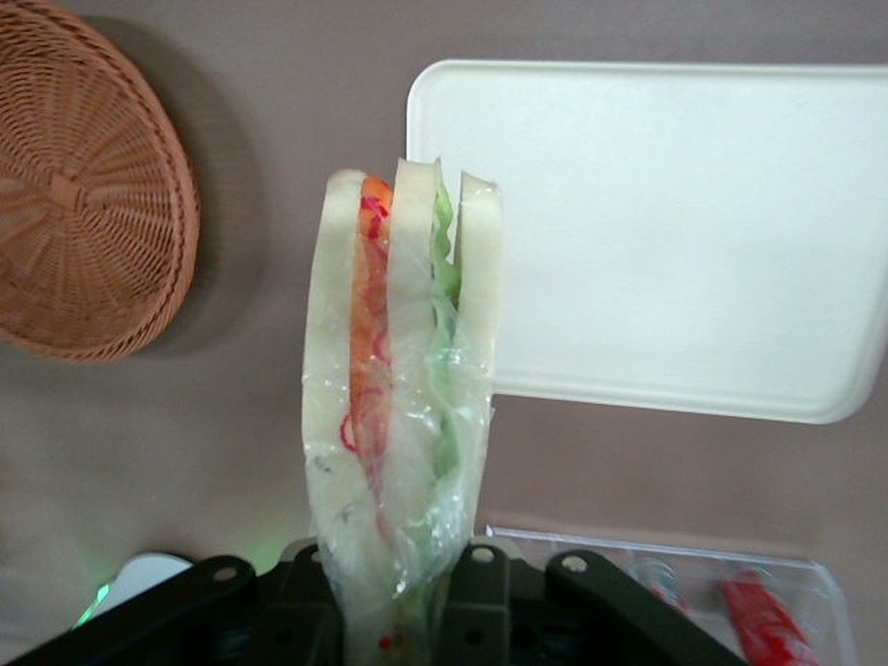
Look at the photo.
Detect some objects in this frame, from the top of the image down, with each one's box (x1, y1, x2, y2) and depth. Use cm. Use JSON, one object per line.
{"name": "brown wicker basket", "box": [0, 0, 198, 364], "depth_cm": 47.3}
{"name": "white tray", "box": [407, 61, 888, 423], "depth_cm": 42.2}
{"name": "clear plastic container", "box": [486, 526, 857, 666], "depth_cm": 51.9}
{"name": "red bottle", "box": [720, 570, 820, 666], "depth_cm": 46.2}

